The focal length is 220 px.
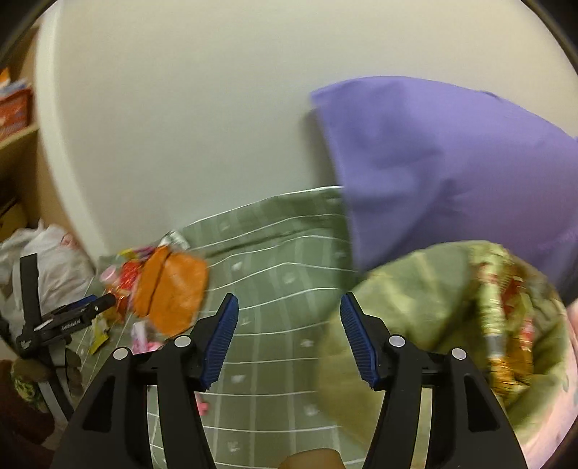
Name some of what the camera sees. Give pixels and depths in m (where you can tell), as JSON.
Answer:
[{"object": "green grid-patterned cloth", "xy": [289, 260], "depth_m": 0.337}, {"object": "printed snack wrapper", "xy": [506, 325]}, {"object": "yellow-green trash bag", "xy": [426, 310], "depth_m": 0.173}, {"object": "white plastic bag", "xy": [47, 260]}, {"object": "purple pillow", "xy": [452, 170], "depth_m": 0.210}]

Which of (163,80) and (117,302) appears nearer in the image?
(163,80)

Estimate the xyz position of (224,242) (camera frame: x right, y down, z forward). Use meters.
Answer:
(-0.112, 0.001, 0.380)

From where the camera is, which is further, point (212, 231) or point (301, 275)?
point (212, 231)

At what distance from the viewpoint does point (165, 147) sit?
12.98 inches

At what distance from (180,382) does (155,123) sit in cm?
40.9

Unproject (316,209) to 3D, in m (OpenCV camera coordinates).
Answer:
(0.041, -0.048, 0.324)

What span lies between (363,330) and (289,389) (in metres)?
0.20

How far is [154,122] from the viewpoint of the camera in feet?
0.99

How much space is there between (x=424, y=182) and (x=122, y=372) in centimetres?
31.1

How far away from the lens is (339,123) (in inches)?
10.48

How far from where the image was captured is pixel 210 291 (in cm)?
38.4

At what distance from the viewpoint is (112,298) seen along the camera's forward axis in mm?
215

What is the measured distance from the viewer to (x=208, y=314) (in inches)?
13.66

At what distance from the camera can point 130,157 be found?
33.3cm

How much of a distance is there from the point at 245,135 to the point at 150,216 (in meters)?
0.27

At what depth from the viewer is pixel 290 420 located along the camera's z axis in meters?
0.19

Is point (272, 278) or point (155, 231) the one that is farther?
point (155, 231)
